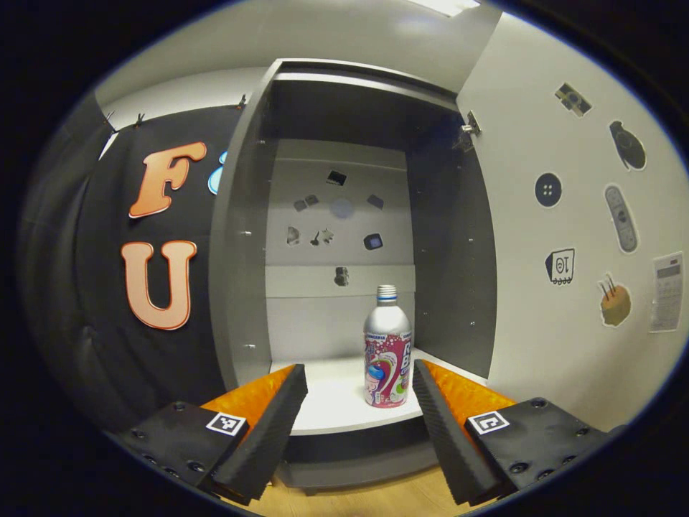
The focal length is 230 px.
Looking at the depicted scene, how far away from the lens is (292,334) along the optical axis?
1.545ft

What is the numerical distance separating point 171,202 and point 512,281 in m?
0.890

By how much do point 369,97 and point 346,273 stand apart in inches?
17.01

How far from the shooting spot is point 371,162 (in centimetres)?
56.6

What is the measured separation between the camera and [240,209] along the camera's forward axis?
0.257 metres

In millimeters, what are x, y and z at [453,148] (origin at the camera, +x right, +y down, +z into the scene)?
(215, -252, 371)

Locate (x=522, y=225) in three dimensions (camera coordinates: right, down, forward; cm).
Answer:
(23.8, -5.2, 23.8)

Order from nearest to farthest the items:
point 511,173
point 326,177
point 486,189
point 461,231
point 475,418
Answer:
point 475,418 → point 511,173 → point 486,189 → point 461,231 → point 326,177

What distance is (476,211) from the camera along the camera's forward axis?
13.18 inches

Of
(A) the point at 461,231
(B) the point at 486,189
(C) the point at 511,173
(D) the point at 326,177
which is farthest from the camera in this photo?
(D) the point at 326,177

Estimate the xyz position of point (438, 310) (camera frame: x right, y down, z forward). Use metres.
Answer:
(0.194, 0.123, 0.435)

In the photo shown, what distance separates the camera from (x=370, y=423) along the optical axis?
0.716 ft

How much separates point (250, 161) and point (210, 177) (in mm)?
478

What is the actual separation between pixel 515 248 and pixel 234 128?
0.948 metres

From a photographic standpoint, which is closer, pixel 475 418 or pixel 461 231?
pixel 475 418

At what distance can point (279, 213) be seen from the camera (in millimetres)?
500

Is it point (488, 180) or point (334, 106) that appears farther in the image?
point (334, 106)

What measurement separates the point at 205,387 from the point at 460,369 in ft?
2.428

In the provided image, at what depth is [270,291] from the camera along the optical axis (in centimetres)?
47.0

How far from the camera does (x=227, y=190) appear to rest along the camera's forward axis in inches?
8.20

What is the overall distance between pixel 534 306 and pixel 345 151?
0.579 metres

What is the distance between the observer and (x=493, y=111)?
0.783 feet

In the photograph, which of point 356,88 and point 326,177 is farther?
point 326,177
